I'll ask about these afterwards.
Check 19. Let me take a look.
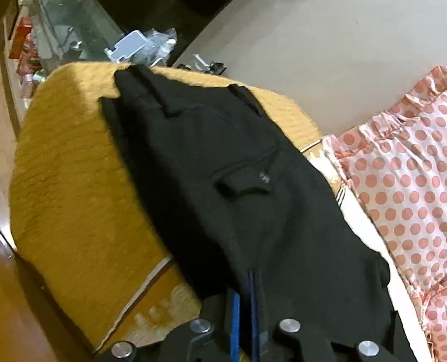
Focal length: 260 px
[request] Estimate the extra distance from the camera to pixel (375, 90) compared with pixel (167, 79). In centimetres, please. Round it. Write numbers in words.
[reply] Thirty-eight centimetres
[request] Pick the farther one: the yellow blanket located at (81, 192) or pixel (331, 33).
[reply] Pixel (331, 33)
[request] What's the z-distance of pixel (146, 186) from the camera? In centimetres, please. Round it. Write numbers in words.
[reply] Thirteen centimetres
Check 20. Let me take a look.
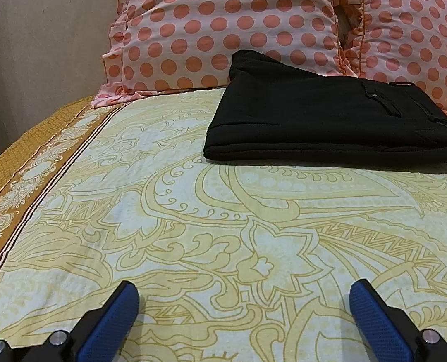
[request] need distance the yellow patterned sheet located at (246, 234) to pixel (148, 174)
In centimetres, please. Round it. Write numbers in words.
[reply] Ten centimetres
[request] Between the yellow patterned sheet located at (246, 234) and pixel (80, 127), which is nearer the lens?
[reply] The yellow patterned sheet located at (246, 234)
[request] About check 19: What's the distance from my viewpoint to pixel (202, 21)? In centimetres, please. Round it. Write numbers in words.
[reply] Fifty-eight centimetres
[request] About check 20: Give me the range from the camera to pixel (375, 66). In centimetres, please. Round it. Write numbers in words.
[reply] Thirty-nine centimetres
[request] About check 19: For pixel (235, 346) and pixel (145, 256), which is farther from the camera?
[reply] Pixel (145, 256)
